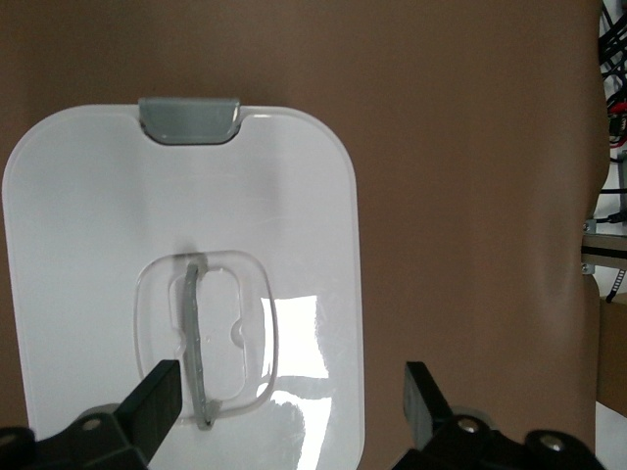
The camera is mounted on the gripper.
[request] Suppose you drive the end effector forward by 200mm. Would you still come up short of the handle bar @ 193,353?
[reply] no
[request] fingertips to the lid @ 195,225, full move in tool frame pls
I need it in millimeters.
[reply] 75mm left, 63mm up and 108mm forward
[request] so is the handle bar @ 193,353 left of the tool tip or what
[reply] yes
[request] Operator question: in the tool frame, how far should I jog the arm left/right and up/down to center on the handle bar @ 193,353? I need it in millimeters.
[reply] 78mm left and 29mm down
